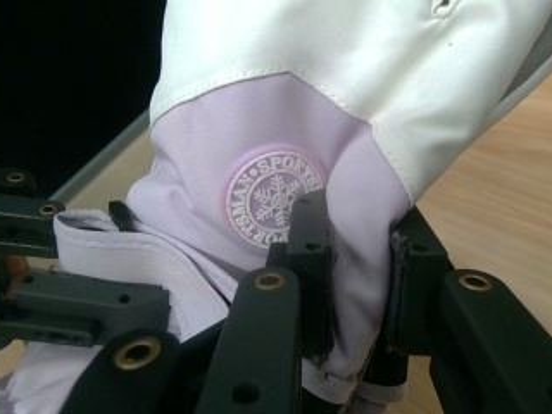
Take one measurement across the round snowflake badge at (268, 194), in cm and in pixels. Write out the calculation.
Physical span ≈ 2.5 cm
Opposite edges: (241, 235), (296, 154)
Span in pixels = √((296 - 241)² + (235 - 154)²) = 98 px
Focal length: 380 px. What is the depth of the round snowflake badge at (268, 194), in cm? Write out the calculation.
Depth = focal length · physical span / span in pixels = 380 · 2.5 / 98 = 9.7 cm
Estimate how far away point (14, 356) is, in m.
0.34
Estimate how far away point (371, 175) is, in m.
0.08
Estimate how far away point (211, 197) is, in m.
0.09
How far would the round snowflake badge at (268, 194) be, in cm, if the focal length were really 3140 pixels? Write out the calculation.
Depth = focal length · physical span / span in pixels = 3140 · 2.5 / 98 = 80.1 cm
